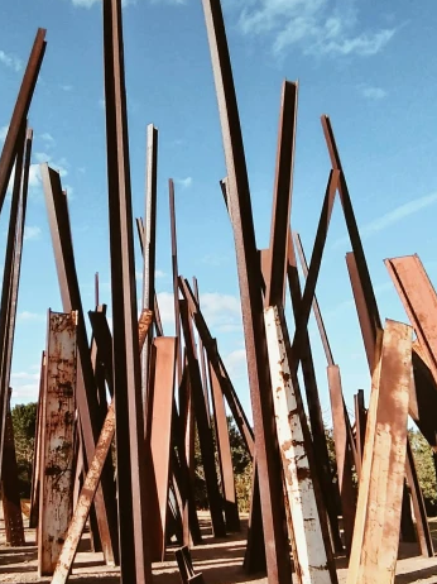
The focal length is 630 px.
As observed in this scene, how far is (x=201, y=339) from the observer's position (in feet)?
28.1

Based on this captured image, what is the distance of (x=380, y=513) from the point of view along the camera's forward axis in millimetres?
3880

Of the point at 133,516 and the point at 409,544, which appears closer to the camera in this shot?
the point at 133,516

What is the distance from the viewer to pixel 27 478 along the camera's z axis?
47.6 feet

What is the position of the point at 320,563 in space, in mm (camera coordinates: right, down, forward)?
(675, 1816, 4319)

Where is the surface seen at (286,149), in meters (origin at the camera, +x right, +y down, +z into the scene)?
(0.55, -1.17, 5.22)

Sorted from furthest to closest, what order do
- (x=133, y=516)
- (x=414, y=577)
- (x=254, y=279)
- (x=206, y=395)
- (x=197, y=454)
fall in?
(x=197, y=454)
(x=206, y=395)
(x=414, y=577)
(x=254, y=279)
(x=133, y=516)

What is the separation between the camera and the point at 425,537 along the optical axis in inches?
244

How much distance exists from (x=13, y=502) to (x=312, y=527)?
4682mm

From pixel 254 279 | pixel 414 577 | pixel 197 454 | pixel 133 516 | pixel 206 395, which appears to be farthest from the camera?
pixel 197 454

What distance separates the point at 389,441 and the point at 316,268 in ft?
7.38

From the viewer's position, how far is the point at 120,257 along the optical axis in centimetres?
400

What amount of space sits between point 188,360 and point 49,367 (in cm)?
298

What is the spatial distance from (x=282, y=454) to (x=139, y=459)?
1149 millimetres

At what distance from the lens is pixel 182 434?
747 cm

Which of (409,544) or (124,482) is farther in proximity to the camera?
(409,544)

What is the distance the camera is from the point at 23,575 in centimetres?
532

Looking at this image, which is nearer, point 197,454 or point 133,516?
point 133,516

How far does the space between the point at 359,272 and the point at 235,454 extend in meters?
9.09

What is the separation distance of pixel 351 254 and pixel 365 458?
2.83m

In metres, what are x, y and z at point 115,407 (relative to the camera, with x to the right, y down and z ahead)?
(-0.61, 0.68, 3.70)

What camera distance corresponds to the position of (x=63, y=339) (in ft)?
17.7

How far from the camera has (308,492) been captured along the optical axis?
4.29 m
